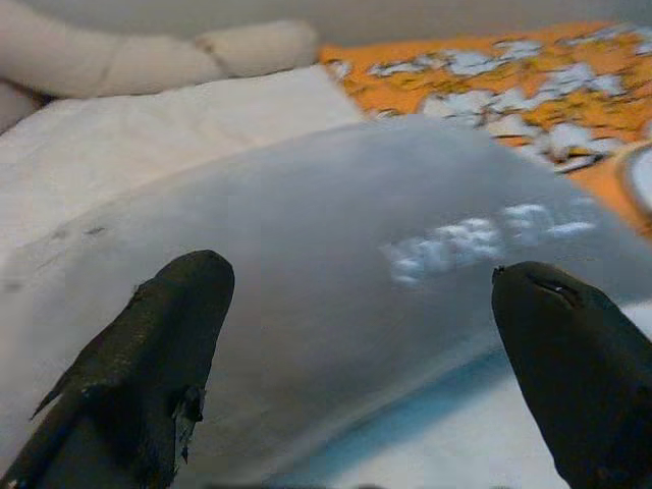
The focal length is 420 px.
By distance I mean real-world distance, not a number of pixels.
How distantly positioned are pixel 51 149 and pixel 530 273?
2.962 feet

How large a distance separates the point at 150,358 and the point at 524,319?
0.07 m

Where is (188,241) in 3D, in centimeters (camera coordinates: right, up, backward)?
(-7.0, 0.2, -20.5)

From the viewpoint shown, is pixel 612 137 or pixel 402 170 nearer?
pixel 402 170

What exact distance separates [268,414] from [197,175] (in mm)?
150

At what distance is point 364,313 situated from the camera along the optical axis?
0.20 m

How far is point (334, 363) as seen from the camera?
0.649ft

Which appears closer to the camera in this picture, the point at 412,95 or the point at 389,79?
the point at 412,95

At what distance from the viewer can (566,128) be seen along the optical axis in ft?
2.00

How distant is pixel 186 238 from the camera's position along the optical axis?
20.6cm

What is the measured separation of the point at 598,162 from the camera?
41.5 cm

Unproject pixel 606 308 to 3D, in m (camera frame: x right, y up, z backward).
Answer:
(0.048, -0.011, -0.072)

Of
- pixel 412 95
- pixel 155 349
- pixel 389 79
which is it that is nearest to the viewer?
pixel 155 349

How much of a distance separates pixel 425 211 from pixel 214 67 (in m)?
0.97

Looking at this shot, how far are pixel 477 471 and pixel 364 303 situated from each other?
0.476ft

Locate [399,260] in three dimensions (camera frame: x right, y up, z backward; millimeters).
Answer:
(36, -8, -215)

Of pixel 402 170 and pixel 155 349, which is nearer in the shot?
pixel 155 349

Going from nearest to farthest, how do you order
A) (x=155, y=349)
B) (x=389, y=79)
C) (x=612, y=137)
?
(x=155, y=349) → (x=612, y=137) → (x=389, y=79)

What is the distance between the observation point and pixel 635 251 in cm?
26.5

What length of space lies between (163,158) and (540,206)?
23.89 inches

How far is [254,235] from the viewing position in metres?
0.21

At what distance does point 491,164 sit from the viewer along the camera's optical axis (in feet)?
0.86

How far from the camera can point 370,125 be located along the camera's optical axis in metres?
0.30
